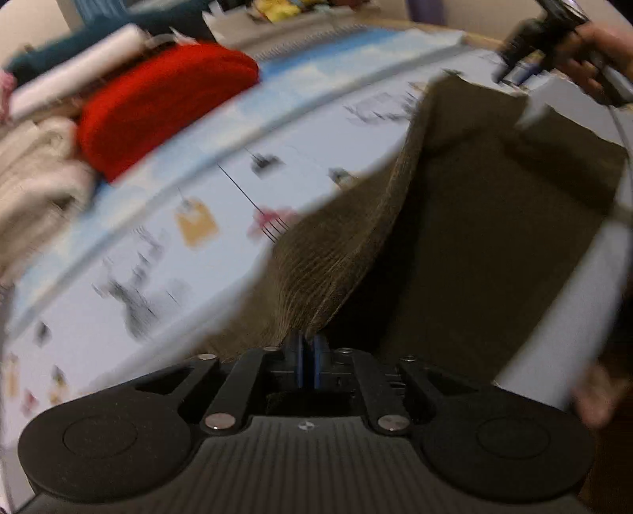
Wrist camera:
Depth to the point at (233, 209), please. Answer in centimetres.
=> Estimated at 47.1 cm.
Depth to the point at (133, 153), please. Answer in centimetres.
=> Estimated at 69.9 cm.
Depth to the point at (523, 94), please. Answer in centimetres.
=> Estimated at 49.6 cm.
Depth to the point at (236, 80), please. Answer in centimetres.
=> Estimated at 73.2 cm.
